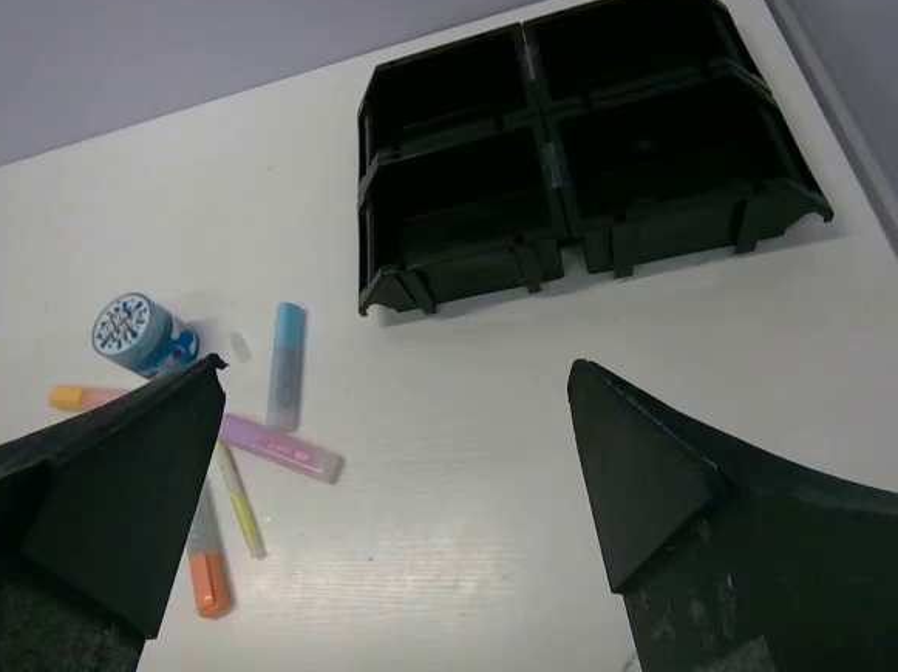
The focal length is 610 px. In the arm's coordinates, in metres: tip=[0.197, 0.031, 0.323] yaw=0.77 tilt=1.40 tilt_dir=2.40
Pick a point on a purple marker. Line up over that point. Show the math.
Purple marker: pixel (243, 433)
Going straight down, the gripper lands at: (564, 546)
Error right in the picture: about -0.250 m
Error up in the picture: about 0.096 m
Picture right, in the arm's axes = (cos(yaw), sin(yaw)) = (cos(0.77), sin(0.77)) = (0.718, 0.696)
Picture up, in the arm's axes = (-sin(yaw), cos(yaw)) = (-0.696, 0.718)
Move = error right * picture right + error up * picture up = -0.250 * (0.718, 0.696) + 0.096 * (-0.696, 0.718) = (-0.246, -0.105) m
New position = tip + move = (0.197, 0.031) + (-0.246, -0.105) = (-0.049, -0.074) m
Length of the move = sqrt((-0.246)^2 + (-0.105)^2) = 0.267 m
Lined up to begin with (within 0.02 m)? 0.267 >= 0.02, so no
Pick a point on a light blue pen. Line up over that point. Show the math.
Light blue pen: pixel (288, 339)
Going straight down, the gripper lands at: (564, 546)
Error right in the picture: about -0.218 m
Error up in the picture: about 0.179 m
Picture right, in the arm's axes = (cos(yaw), sin(yaw)) = (cos(0.77), sin(0.77)) = (0.718, 0.696)
Picture up, in the arm's axes = (-sin(yaw), cos(yaw)) = (-0.696, 0.718)
Move = error right * picture right + error up * picture up = -0.218 * (0.718, 0.696) + 0.179 * (-0.696, 0.718) = (-0.281, -0.023) m
New position = tip + move = (0.197, 0.031) + (-0.281, -0.023) = (-0.084, 0.008) m
Length of the move = sqrt((-0.281)^2 + (-0.023)^2) = 0.282 m
Lined up to begin with (within 0.02 m)? 0.282 >= 0.02, so no
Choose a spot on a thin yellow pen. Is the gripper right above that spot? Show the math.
Thin yellow pen: pixel (240, 501)
Going straight down, the gripper lands at: (564, 546)
Error right in the picture: about -0.254 m
Error up in the picture: about 0.044 m
Picture right, in the arm's axes = (cos(yaw), sin(yaw)) = (cos(0.77), sin(0.77)) = (0.718, 0.696)
Picture up, in the arm's axes = (-sin(yaw), cos(yaw)) = (-0.696, 0.718)
Move = error right * picture right + error up * picture up = -0.254 * (0.718, 0.696) + 0.044 * (-0.696, 0.718) = (-0.213, -0.145) m
New position = tip + move = (0.197, 0.031) + (-0.213, -0.145) = (-0.016, -0.114) m
Length of the move = sqrt((-0.213)^2 + (-0.145)^2) = 0.258 m
Lined up (within 0.02 m)? 0.258 >= 0.02, so no
